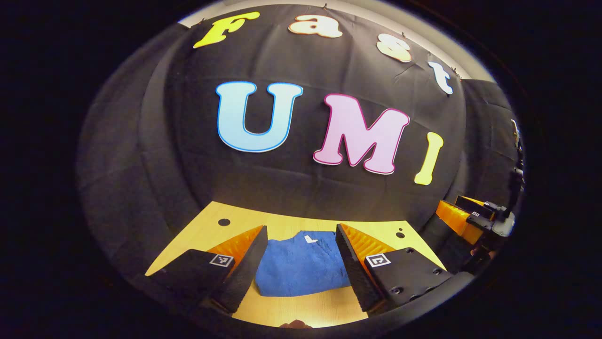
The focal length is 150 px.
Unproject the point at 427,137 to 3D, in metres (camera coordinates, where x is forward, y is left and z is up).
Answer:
(0.482, -0.572, 0.186)

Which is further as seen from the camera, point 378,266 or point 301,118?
point 301,118

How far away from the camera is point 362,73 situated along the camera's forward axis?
40.3 centimetres

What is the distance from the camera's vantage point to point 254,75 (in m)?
0.415

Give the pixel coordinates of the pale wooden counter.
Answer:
(301, 308)

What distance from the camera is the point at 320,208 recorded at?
0.657 m

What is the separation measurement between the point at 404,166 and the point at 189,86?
3.295ft

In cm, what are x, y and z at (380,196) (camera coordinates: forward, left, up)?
(62.1, -37.1, -12.1)

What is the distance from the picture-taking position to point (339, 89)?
1.443 ft

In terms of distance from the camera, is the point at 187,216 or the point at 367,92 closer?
the point at 367,92

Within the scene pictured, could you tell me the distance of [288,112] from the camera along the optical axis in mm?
481

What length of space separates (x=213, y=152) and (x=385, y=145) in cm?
68.7

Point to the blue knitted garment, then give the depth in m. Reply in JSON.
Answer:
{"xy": [301, 266], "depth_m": 0.455}

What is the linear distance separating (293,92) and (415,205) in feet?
2.929

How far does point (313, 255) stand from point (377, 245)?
0.506 m

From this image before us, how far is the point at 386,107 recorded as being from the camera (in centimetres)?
45.9

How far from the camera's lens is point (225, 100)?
440mm

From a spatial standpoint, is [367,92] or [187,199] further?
[187,199]

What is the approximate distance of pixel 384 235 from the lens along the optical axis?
610 mm
